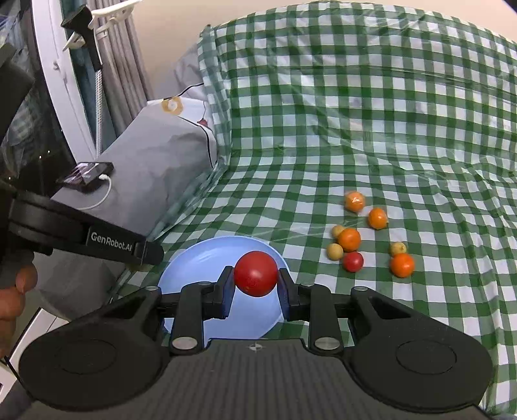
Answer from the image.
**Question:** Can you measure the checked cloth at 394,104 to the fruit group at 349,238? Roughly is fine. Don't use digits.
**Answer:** Fifteen inches.

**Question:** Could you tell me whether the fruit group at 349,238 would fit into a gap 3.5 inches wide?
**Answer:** Yes.

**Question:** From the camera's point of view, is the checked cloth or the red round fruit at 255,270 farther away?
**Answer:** The checked cloth.

